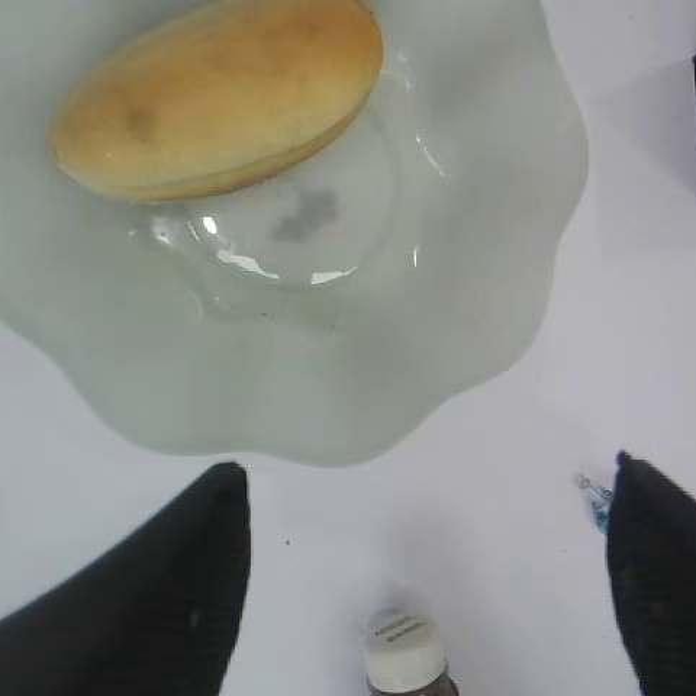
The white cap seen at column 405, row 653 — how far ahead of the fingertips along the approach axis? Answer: 0.112 m more.
